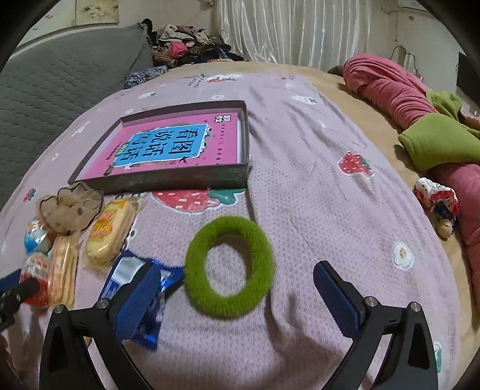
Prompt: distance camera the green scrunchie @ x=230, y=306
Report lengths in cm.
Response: 11.4

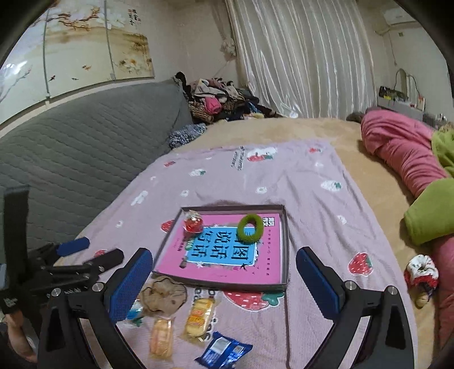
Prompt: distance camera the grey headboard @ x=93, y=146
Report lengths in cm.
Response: 66.2

